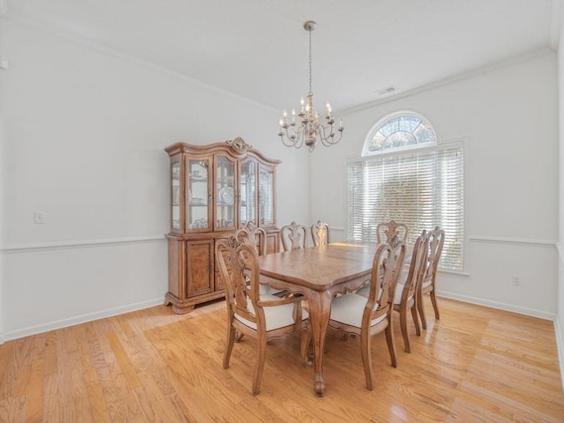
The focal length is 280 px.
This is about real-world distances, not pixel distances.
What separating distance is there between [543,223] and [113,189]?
4.67m

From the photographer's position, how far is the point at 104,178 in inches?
116

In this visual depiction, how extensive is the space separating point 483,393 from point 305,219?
144 inches

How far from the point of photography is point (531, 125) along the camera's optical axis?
10.0ft

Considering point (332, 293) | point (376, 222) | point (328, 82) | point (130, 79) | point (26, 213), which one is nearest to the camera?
point (332, 293)

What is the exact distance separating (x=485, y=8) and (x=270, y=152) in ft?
10.1

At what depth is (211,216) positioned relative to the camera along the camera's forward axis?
3376 mm

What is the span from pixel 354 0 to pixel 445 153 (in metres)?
2.31

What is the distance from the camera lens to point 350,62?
3212 mm

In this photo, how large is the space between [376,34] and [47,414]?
3.86 meters

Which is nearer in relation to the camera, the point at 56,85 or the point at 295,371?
the point at 295,371

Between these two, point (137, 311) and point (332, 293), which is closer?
point (332, 293)

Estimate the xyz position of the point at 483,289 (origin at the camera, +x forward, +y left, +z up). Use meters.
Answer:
(3.39, -2.43, -0.95)

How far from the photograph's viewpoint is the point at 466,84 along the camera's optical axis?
3493 millimetres

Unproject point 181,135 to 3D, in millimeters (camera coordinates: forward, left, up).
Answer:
(3551, 1305, 992)

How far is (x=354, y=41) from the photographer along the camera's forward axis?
2786 mm

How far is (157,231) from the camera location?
3315mm

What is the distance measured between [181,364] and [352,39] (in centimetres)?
331

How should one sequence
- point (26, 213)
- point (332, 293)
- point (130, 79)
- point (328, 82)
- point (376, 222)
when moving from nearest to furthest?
point (332, 293), point (26, 213), point (130, 79), point (328, 82), point (376, 222)

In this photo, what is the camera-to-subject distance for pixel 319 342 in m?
1.82

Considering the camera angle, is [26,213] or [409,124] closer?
[26,213]

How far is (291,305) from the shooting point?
6.78 ft

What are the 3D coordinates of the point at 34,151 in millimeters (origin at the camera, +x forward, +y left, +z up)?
(2532, 2330, 568)
